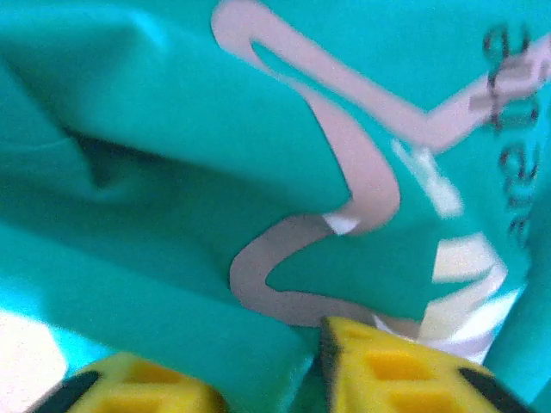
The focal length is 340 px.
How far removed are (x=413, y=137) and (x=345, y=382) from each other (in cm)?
6.0

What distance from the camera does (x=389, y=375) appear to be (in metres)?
0.070

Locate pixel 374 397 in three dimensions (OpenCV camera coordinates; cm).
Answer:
(1.7, 3.1, 5.5)

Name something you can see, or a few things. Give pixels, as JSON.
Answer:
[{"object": "t-shirt", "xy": [173, 129]}]

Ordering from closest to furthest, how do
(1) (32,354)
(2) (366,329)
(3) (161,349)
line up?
(3) (161,349)
(2) (366,329)
(1) (32,354)

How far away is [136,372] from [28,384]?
20.1cm

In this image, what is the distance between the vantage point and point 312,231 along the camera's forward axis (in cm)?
8.9

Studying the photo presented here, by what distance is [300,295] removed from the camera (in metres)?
0.091

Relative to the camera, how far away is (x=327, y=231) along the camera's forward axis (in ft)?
0.292

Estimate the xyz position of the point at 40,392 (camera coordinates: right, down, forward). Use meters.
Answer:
(-0.139, 0.112, 0.202)

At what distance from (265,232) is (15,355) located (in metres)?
0.221

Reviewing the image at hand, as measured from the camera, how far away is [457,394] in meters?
0.055

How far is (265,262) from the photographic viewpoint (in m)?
0.089

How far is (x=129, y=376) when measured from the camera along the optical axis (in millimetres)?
63

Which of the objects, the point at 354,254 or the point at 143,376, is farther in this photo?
the point at 354,254

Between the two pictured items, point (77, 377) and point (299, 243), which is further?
point (299, 243)

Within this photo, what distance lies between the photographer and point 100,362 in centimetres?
6.7
